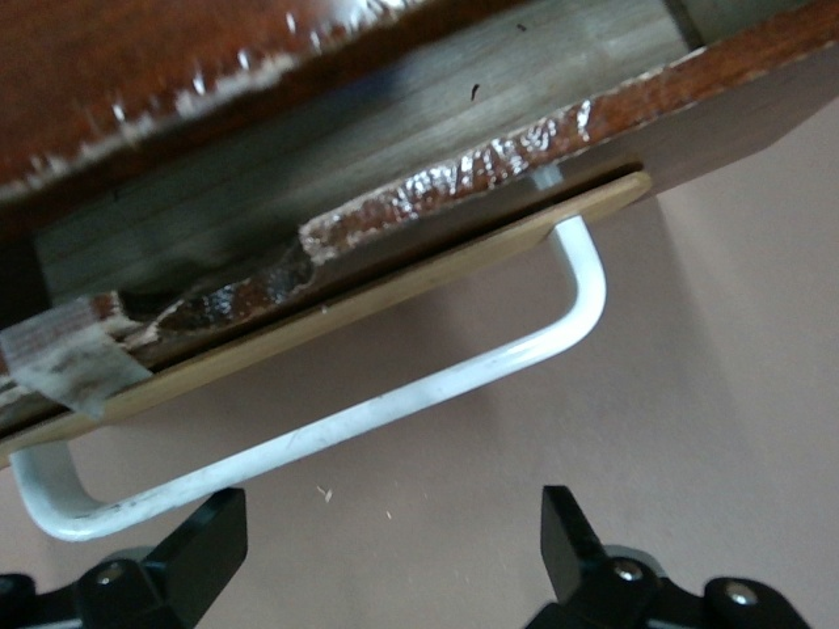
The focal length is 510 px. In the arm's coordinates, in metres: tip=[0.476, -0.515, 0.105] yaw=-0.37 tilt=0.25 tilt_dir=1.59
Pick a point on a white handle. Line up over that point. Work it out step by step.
White handle: pixel (57, 501)
Spot straight below the gripper: (426, 463)
Gap right in the picture ≈ -0.093 m
Gap up in the picture ≈ 0.009 m, after correcting for the viewing angle (in raw pixels, the point is below the landing spot)
Picture right, in the arm's axes = (cos(yaw), sin(yaw)) = (cos(-0.37), sin(-0.37)) = (0.932, -0.362)
Picture up, in the arm's axes = (-sin(yaw), cos(yaw)) = (0.362, 0.932)
Move = gap right × picture right + gap up × picture up = -0.093 × (0.932, -0.362) + 0.009 × (0.362, 0.932) = (-0.083, 0.042) m
New position = tip + move = (0.476, -0.515) + (-0.083, 0.042) = (0.393, -0.473) m
Distance to move = √((-0.083)² + 0.042²) = 0.093 m
Lined up already (within 0.02 m)? 0.093 ≥ 0.02, so no
